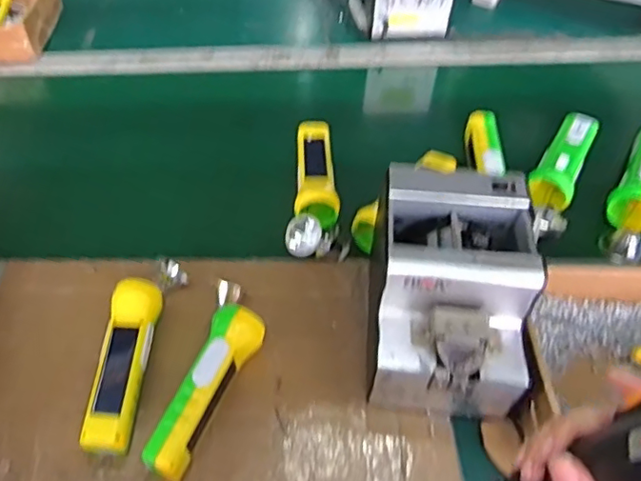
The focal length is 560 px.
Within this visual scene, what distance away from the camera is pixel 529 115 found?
112.0 centimetres

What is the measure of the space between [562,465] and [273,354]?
0.32m

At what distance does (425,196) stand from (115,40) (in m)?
0.72

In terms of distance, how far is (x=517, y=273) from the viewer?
0.48 meters

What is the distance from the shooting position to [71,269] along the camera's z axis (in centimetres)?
61.8

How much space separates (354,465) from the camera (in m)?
0.50

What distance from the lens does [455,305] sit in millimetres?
500

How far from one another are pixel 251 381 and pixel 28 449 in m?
0.22

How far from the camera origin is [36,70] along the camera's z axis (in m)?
0.87

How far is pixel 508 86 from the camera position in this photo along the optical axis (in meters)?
1.12

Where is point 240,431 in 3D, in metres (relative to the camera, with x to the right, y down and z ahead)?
(-0.076, 0.179, 0.519)

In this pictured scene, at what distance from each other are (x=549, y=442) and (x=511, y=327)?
208 mm

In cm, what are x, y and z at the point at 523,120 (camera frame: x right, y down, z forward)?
(37.7, -22.7, 112.9)

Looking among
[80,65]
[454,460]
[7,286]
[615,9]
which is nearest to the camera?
[454,460]

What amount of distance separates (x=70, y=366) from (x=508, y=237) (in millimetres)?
450

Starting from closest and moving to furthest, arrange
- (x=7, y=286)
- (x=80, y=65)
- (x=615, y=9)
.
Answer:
(x=7, y=286)
(x=80, y=65)
(x=615, y=9)

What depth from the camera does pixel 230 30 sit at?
101.4cm

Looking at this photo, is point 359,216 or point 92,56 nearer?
point 359,216

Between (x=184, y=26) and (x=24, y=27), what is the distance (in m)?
0.28

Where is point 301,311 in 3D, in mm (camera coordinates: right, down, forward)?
(-22, 76, 598)

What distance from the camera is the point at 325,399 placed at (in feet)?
1.81

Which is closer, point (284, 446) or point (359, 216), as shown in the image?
point (284, 446)

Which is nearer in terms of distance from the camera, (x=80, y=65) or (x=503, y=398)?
(x=503, y=398)
